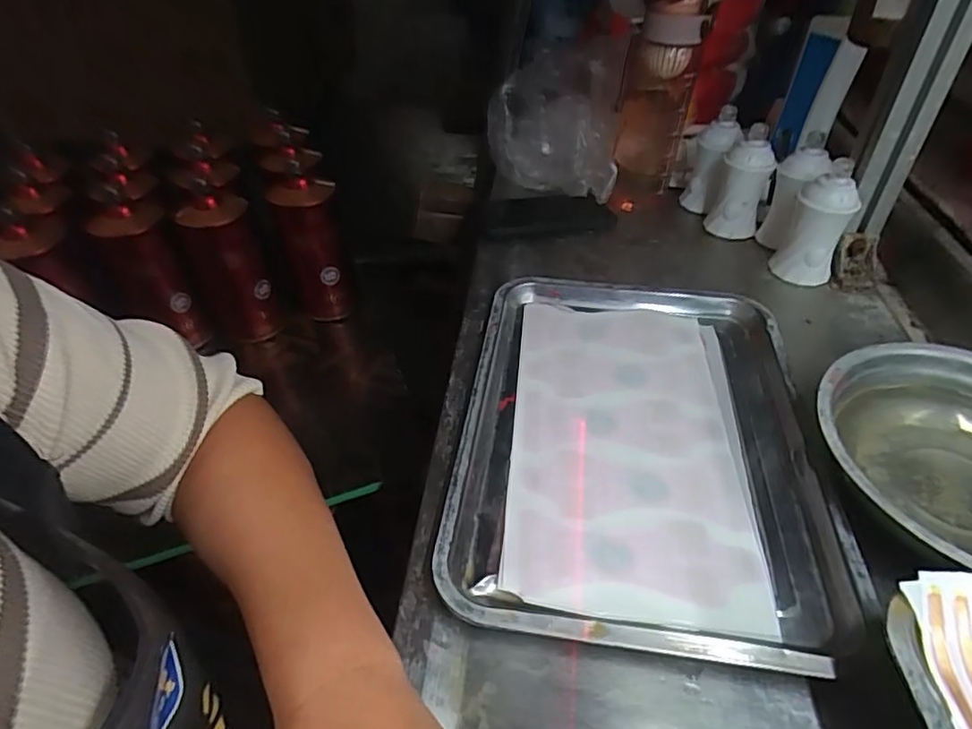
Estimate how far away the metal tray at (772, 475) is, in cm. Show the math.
Opposite edges: (430, 569), (849, 569)
Physical size ≈ 31.9 cm
Size in the image = 849 - 430 = 419 px
Focal length ≈ 570 px
Distance = focal length × physical size / size in the image = 570 × 31.9 / 419 = 43.4 cm
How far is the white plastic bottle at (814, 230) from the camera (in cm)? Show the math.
Opposite edges: (847, 159), (792, 284)
Physical size ≈ 13.7 cm
Size in the image = √((847 - 792)² + (284 - 159)²) = 137 px
Distance = focal length × physical size / size in the image = 570 × 13.7 / 137 = 57.0 cm
